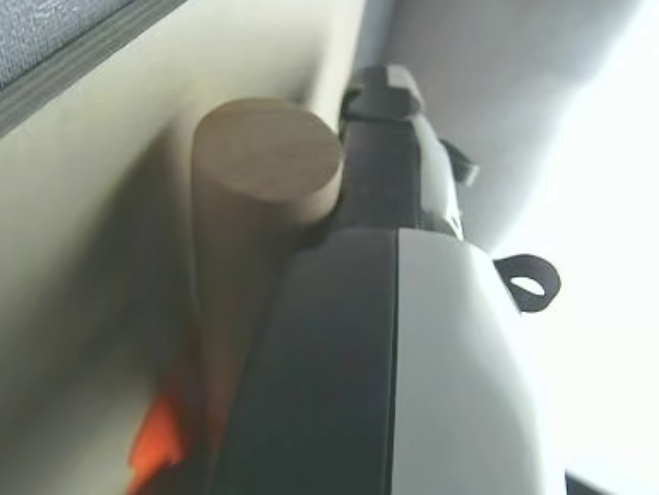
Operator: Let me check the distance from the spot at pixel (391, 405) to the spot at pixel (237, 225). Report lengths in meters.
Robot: Looks like 0.042 m.
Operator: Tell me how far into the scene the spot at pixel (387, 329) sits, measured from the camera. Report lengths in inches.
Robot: About 2.6 in.
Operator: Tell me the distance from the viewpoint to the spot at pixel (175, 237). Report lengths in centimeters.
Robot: That's 11.8 cm.
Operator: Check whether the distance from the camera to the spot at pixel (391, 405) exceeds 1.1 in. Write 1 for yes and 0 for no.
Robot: 1
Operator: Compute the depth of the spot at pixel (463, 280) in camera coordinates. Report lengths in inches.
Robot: About 2.9 in from the camera.
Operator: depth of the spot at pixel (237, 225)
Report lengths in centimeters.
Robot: The depth is 8.9 cm.
